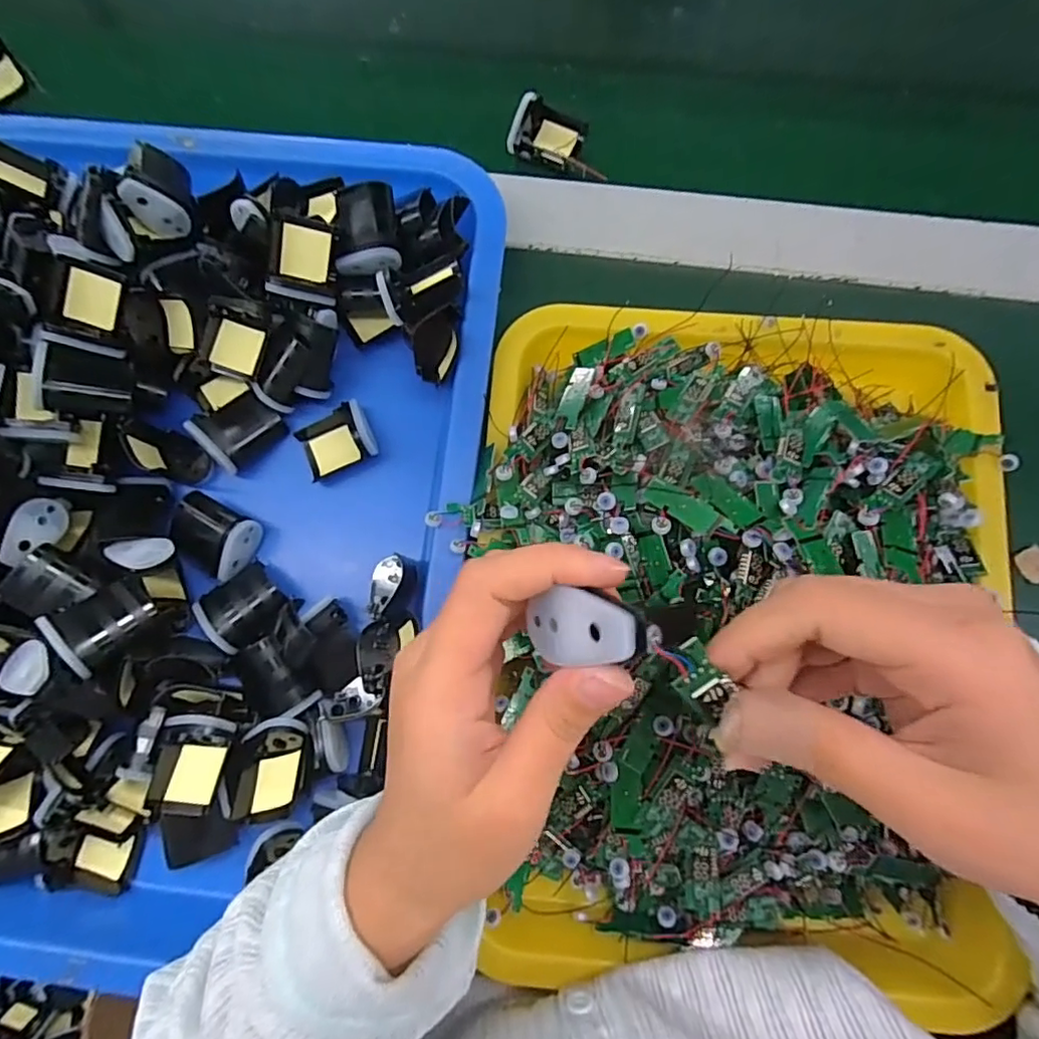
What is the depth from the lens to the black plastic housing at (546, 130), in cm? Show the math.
Edge pixels: (511, 121), (583, 147)
True size across the view ≈ 4.9 cm
Size in pixels = √((583 − 511)² + (147 − 121)²) = 77 px
Focal length ≈ 580 px
Distance from the camera = focal length × true size / size in pixels = 580 × 4.9 / 77 = 36.9 cm
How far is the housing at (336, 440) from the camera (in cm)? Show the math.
Edge pixels: (305, 455), (370, 425)
True size across the view ≈ 4.0 cm
Size in pixels = √((370 − 305)² + (455 − 425)²) = 72 px
Distance from the camera = focal length × true size / size in pixels = 580 × 4.0 / 72 = 32.2 cm
